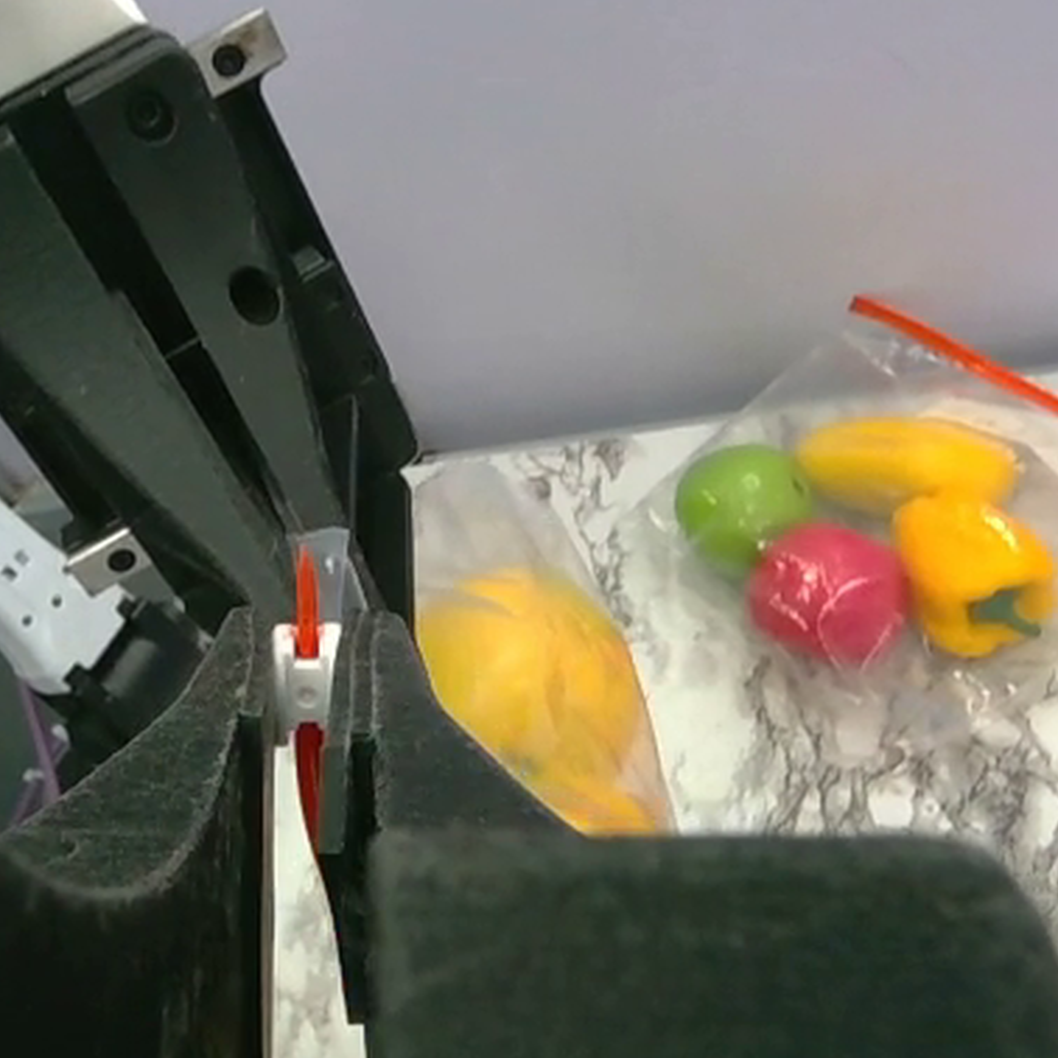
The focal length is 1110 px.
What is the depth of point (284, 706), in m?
0.105
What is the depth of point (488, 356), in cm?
79.9
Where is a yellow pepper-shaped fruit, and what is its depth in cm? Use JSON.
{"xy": [983, 569], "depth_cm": 55.8}
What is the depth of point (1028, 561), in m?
0.556
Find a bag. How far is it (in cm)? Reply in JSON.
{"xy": [913, 524], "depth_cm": 59.5}
